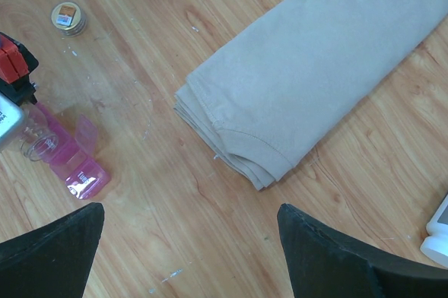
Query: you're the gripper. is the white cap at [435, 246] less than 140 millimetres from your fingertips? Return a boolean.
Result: False
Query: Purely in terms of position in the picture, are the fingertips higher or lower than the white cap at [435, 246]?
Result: Higher
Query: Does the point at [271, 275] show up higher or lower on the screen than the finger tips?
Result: Lower
